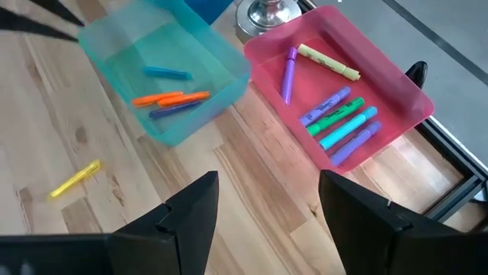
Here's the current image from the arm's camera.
Prompt: Picture-wise, is the pink plastic bin near (322, 30) up or down from the blue marker near (156, 72)?
Response: Up

Prompt: Which horizontal direction must the yellow plastic marker near (92, 168) itself travel to be centred in the picture?
Response: Right

Prompt: gripper moves left: farther from the blue marker near (156, 72)? Reply YES or NO.
Response: NO

Prompt: Which horizontal direction in the frame leads the yellow plastic marker near (92, 168) to the pink plastic bin near (322, 30)?
Response: Right

Prompt: in the photo, does the yellow plastic marker near (92, 168) have to go down or up to get to the pink plastic bin near (322, 30)?
Response: Up

